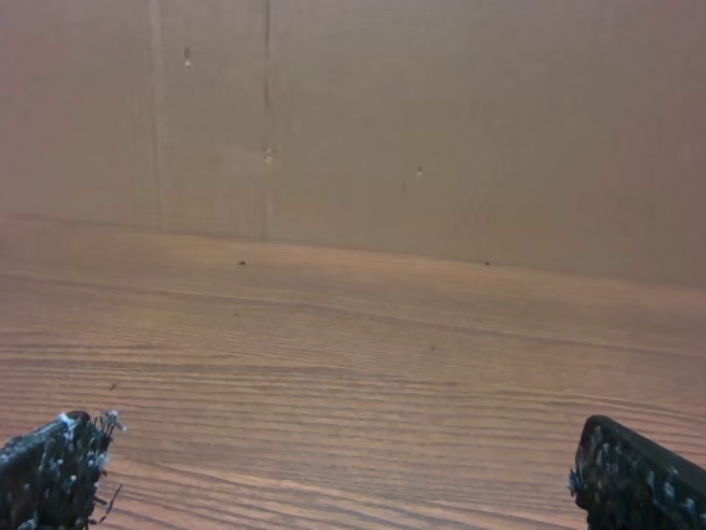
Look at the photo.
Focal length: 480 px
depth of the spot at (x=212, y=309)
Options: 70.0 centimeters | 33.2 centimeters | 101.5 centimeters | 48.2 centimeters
48.2 centimeters
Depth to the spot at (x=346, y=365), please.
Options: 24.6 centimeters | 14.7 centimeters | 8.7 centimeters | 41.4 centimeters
41.4 centimeters
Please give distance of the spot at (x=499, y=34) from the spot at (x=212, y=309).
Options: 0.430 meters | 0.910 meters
0.430 meters
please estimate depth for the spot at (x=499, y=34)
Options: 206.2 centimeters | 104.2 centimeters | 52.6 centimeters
52.6 centimeters
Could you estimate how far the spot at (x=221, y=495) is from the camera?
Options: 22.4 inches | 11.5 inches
11.5 inches
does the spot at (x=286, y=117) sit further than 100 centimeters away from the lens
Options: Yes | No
No
